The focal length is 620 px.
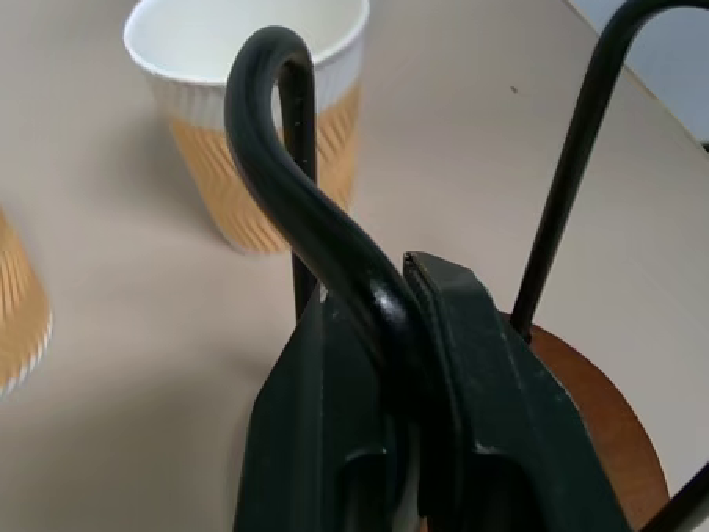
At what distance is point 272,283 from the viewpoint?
0.21 meters

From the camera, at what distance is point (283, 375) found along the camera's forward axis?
68 millimetres

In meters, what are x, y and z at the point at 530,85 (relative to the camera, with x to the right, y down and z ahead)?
(0.077, -0.079, 0.269)

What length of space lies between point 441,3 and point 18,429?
0.27m

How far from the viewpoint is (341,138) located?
0.19 meters

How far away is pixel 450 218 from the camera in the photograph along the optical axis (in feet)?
0.74

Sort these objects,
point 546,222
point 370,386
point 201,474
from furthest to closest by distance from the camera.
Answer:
point 201,474 > point 546,222 > point 370,386

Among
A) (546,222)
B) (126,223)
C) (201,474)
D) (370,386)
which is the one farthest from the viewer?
(126,223)

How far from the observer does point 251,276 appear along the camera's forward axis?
0.22 m

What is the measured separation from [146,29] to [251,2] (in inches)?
1.60

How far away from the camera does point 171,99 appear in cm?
17.3

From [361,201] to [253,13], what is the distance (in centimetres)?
7.9

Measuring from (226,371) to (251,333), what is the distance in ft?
0.05

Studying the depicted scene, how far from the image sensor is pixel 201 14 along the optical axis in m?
0.20

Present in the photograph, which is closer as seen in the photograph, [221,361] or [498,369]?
[498,369]

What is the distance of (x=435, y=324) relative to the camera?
70 millimetres

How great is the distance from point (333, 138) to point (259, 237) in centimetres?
4.6

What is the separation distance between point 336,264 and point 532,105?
221 mm

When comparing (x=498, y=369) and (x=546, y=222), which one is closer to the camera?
(x=498, y=369)

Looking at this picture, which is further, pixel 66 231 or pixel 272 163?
pixel 66 231

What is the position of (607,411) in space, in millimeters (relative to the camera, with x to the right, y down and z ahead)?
(63, 36, 160)

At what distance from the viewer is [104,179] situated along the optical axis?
0.25 metres

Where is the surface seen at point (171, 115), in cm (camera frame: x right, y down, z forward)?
(-5.4, -4.5, 17.9)
